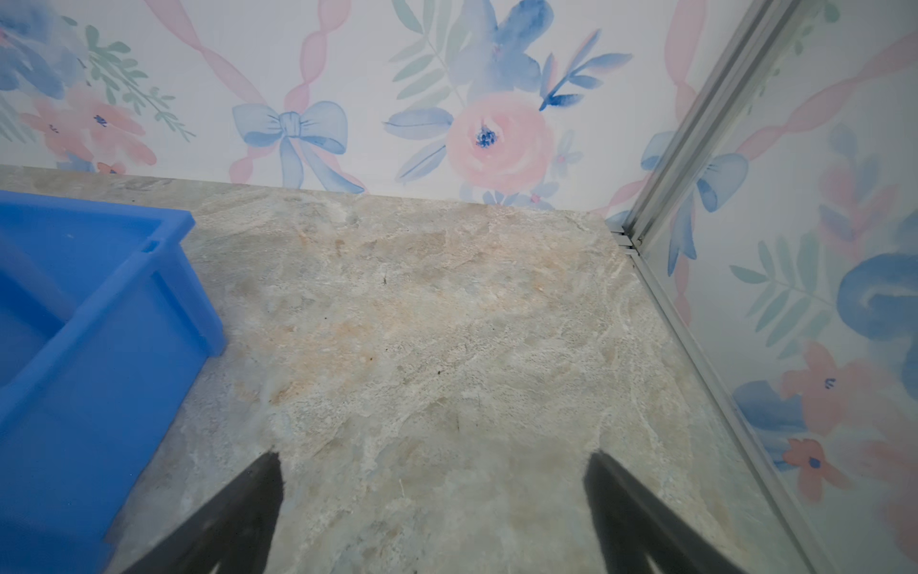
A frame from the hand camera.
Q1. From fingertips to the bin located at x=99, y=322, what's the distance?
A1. 191 millimetres

